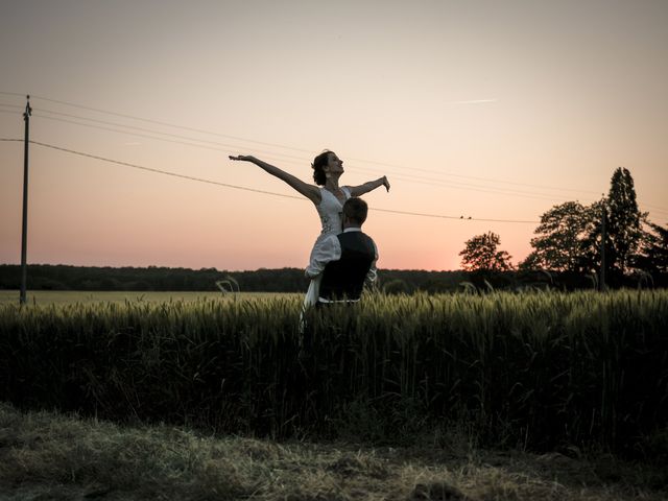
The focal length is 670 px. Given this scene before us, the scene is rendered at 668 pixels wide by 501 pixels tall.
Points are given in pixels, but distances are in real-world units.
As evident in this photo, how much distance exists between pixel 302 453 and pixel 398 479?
4.49 feet

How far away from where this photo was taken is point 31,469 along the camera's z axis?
229 inches

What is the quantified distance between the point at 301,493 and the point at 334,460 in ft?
2.33

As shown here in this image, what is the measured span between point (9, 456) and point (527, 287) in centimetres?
572

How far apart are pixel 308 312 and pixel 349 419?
1.19m

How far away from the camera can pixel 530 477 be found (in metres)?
5.08

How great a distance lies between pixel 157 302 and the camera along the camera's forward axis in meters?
9.55

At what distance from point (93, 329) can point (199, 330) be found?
6.58ft

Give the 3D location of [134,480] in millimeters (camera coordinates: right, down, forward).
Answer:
(-1586, 1826, 5348)

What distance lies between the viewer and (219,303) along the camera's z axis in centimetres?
830

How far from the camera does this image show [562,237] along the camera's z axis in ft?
181

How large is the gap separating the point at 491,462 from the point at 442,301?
2089mm

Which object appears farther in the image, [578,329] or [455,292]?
[455,292]

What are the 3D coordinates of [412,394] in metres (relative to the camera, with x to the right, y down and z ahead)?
(0.73, 1.33, 6.23)

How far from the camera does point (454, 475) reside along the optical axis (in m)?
5.01

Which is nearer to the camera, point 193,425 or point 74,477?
point 74,477

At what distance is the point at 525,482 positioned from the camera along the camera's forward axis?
15.9 ft

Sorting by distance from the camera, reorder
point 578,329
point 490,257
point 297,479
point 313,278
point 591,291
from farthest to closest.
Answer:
point 490,257, point 591,291, point 313,278, point 578,329, point 297,479

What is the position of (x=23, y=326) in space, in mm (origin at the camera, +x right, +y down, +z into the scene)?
(-4388, 1069, 9523)

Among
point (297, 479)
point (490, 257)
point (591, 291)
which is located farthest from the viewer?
point (490, 257)

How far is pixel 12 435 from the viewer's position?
708 cm

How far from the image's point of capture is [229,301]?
27.5 feet

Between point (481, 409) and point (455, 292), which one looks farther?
point (455, 292)
